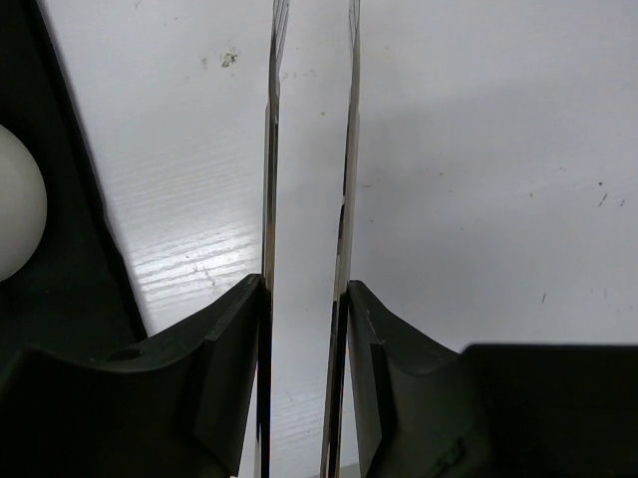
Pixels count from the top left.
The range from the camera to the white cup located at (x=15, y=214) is 21 centimetres.
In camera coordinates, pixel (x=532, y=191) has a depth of 27 centimetres.
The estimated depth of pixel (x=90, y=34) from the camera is 24 centimetres.
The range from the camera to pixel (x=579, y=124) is 27 centimetres.
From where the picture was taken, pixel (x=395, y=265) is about 27 centimetres away.
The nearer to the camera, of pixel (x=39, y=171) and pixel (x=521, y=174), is pixel (x=39, y=171).
